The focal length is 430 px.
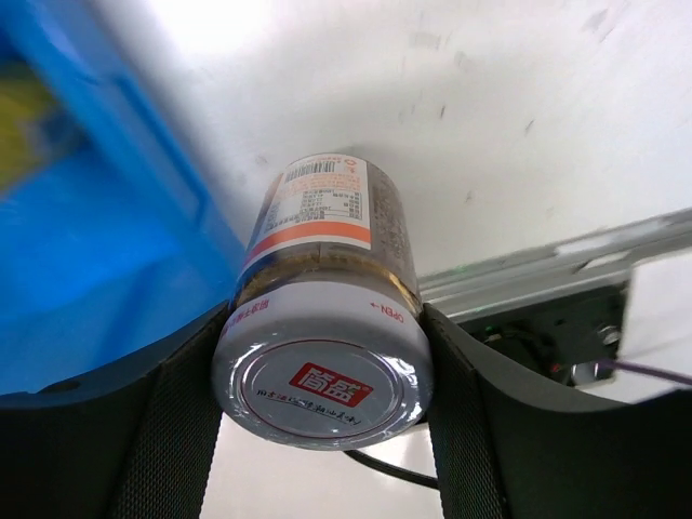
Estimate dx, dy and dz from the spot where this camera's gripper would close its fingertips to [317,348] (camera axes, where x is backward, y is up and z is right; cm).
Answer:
(4.7, -0.3, -0.1)

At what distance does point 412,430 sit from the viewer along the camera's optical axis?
0.378m

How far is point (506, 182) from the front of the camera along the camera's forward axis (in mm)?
249

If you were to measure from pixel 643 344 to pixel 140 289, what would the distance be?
0.379m

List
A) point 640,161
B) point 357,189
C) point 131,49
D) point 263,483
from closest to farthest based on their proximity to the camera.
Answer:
1. point 357,189
2. point 131,49
3. point 640,161
4. point 263,483

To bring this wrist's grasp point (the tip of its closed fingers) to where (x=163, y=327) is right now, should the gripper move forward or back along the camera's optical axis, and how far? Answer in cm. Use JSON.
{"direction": "forward", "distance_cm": 5.0}

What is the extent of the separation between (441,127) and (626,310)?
208 millimetres

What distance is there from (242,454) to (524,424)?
361 millimetres

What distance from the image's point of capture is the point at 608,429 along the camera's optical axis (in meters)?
0.045

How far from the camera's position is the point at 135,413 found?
0.076 m

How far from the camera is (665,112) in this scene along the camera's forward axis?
23.3 cm

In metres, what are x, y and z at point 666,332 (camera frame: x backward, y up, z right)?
(-0.336, -0.053, 0.257)

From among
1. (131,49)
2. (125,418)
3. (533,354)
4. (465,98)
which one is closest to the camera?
(125,418)

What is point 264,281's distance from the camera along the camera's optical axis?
0.389 feet

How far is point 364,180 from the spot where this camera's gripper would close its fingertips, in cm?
5.2

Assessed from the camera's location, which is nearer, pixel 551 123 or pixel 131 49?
pixel 131 49

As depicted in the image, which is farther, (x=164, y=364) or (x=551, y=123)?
(x=551, y=123)

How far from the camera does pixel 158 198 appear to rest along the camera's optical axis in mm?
176

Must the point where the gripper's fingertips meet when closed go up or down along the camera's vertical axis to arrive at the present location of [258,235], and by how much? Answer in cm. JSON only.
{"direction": "up", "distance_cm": 2.7}

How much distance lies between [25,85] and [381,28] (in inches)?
5.89

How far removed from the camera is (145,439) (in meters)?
0.079

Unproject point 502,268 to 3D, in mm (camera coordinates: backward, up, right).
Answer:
(-292, -2, 108)

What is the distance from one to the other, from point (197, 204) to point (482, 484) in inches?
6.57

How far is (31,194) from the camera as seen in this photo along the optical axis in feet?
0.738

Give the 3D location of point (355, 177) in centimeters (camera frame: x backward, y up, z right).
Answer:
(-16.0, 3.3, 0.3)

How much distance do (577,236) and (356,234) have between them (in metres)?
0.212

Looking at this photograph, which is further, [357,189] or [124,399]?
[357,189]
